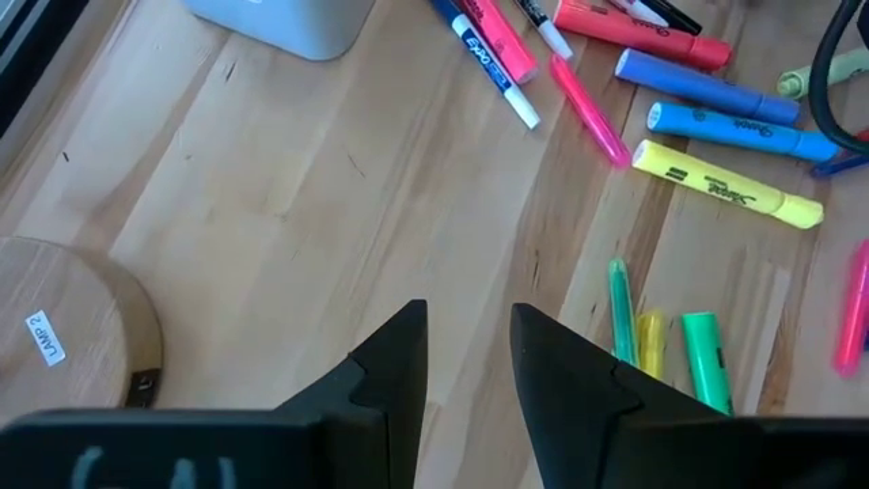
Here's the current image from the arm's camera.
(1) Which direction should the gripper move sideways to give the green marker at pixel (698, 323) a wide berth?
[a] right
[b] left
Solution: b
(2) Along the camera's axes, how far is it from the orange marker at pixel (587, 19) to the green marker at pixel (698, 323) in each of left/right, up/down and forward/back?
[a] right 5.7 centimeters, down 19.7 centimeters, back 2.7 centimeters
[b] left 5.7 centimeters, down 19.7 centimeters, back 2.7 centimeters
[c] left 5.7 centimeters, up 19.7 centimeters, back 2.7 centimeters
[d] right 5.7 centimeters, up 19.7 centimeters, back 2.7 centimeters
Solution: a
